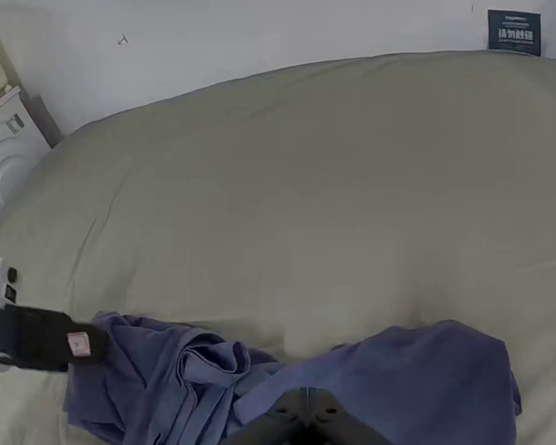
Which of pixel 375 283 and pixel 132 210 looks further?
pixel 132 210

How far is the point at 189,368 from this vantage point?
22.8cm

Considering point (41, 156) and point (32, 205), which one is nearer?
point (32, 205)

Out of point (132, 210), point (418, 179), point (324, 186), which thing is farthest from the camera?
point (132, 210)

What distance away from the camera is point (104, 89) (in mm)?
1143

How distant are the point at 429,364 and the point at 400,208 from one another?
216mm

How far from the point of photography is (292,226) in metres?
0.38

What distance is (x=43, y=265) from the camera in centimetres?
50.2

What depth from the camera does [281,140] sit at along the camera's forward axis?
542mm

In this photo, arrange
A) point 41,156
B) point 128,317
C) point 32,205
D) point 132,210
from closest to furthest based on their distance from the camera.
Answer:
point 128,317, point 132,210, point 32,205, point 41,156

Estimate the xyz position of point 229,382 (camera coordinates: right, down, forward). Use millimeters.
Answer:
(-39, 120, 221)

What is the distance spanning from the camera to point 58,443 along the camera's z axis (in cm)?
24.6

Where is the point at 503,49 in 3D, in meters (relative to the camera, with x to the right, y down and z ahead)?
(0.652, -0.539, 0.708)

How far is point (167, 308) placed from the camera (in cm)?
34.0

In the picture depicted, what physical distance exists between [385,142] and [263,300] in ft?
0.99

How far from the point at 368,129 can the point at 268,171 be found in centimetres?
17.8

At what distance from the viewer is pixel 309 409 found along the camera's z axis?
0.08 m

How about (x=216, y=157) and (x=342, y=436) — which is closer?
(x=342, y=436)

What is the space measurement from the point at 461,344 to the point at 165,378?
22.6 cm

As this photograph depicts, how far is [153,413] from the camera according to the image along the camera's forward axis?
0.22 meters

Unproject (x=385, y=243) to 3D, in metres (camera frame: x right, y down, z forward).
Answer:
(0.111, 0.021, 0.318)

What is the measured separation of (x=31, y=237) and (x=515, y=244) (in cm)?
88.7

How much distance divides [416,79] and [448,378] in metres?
0.65
